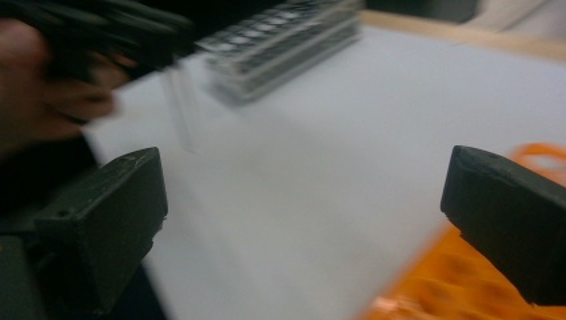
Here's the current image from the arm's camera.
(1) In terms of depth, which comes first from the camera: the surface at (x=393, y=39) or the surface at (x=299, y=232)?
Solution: surface at (x=299, y=232)
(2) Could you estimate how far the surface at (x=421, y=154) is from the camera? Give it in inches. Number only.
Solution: 11.5
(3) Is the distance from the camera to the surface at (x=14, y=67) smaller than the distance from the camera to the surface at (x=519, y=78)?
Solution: Yes
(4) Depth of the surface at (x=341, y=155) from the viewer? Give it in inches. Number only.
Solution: 12.3
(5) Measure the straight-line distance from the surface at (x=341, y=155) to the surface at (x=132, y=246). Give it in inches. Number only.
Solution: 10.3
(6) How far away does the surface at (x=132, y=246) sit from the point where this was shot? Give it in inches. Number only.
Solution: 2.8
